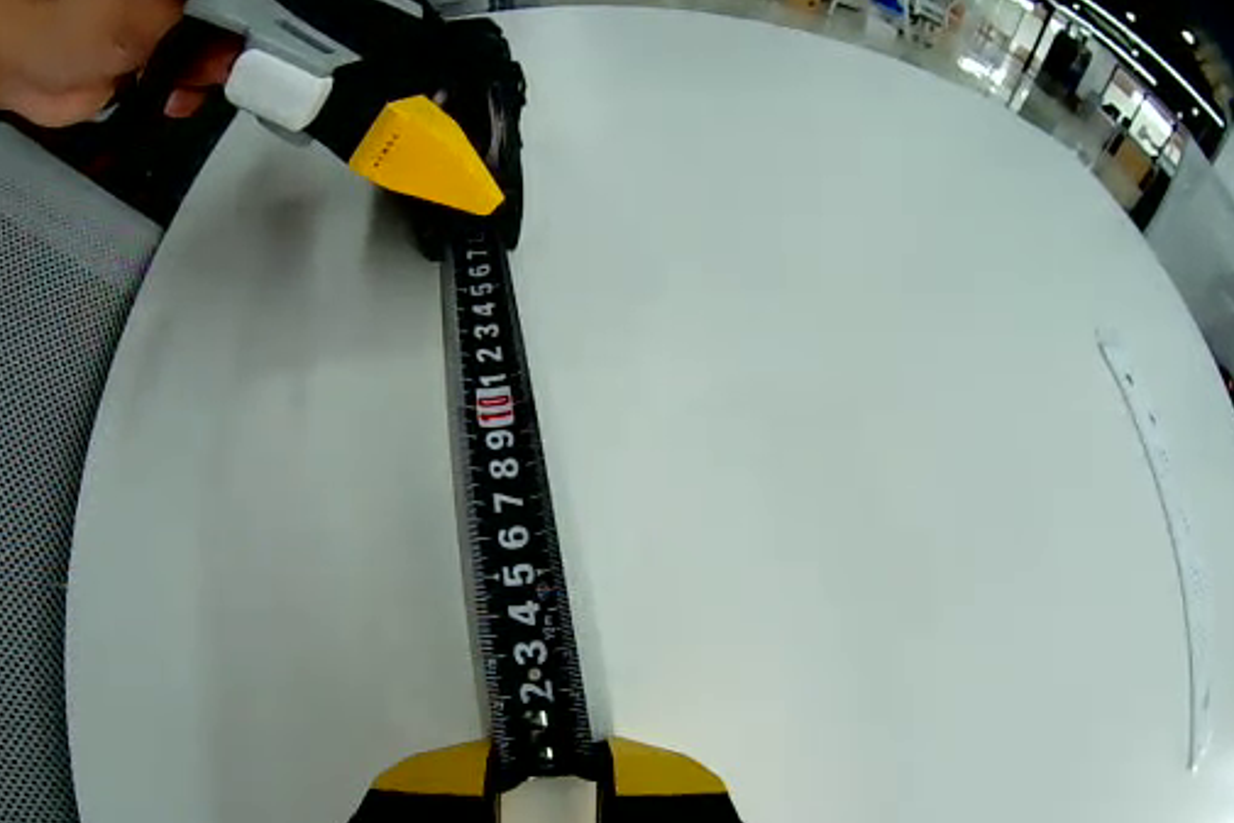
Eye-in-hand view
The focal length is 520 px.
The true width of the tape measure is 2.2 centimeters.
